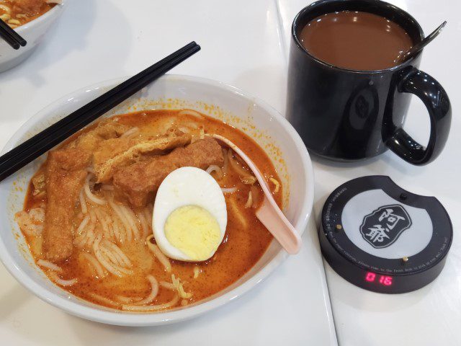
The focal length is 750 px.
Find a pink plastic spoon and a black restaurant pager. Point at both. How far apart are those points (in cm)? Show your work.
Pink plastic spoon: at (269, 207), depth ~ 48.1 cm
Black restaurant pager: at (384, 236), depth ~ 48.9 cm
Difference across the image ~ 7.8 cm
Depth difference = 48.9 - 48.1 = 0.8 cm
Distance = sqrt(difference across the image**2 + depth difference**2) = sqrt(7.8**2 + 0.8**2) = 7.8 cm
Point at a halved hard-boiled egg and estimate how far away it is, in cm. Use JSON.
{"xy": [189, 215], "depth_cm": 47.2}
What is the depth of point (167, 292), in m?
0.458
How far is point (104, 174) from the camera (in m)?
0.496
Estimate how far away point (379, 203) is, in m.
0.510
